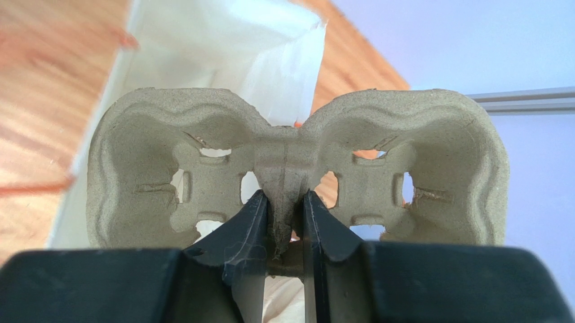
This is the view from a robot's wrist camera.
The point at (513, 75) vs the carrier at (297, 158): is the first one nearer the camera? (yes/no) No
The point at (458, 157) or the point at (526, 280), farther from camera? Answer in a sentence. Between the point at (458, 157) and the point at (526, 280), the greater distance from the camera belongs to the point at (458, 157).
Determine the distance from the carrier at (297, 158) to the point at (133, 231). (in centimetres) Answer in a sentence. Taking depth into account, the carrier at (297, 158) and the point at (133, 231) are 10.8 centimeters apart.
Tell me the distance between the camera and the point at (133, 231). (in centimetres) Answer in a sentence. From the lens, the point at (133, 231) is about 16.6 centimeters away.
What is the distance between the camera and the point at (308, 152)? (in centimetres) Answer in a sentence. The point at (308, 152) sits 13.0 centimeters from the camera.
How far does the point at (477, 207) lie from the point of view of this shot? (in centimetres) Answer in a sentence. The point at (477, 207) lies at roughly 14.0 centimeters from the camera.
